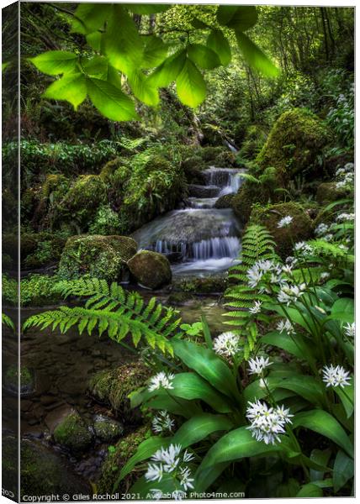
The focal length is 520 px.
As far as I can tell, the wet rock at (119, 388) is 1.82 m from the camera.
In reality, the wet rock at (119, 388) is 0.22 m wide.
